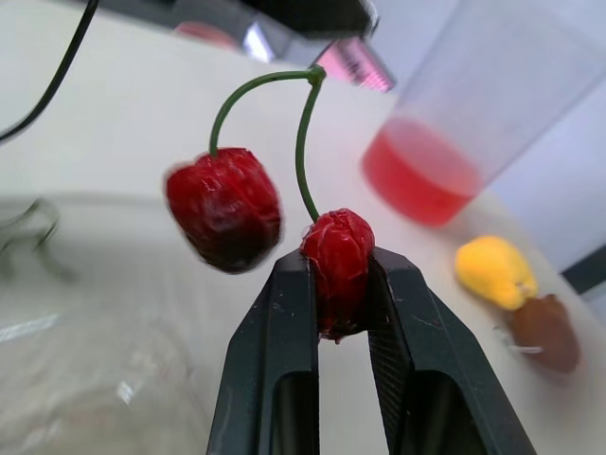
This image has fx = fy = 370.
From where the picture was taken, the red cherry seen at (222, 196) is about 0.08 meters away.
